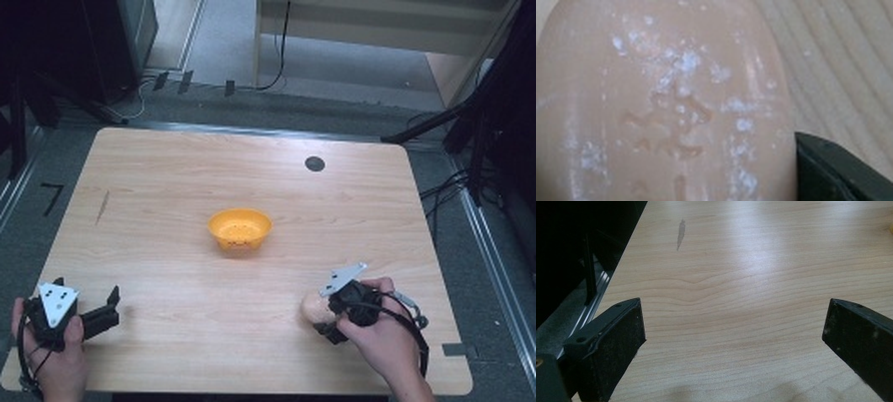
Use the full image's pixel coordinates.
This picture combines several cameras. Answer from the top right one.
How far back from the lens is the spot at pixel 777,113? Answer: roughly 8.7 cm
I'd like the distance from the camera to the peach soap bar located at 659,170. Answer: roughly 7.5 cm
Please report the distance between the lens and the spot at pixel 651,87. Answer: roughly 7.9 cm
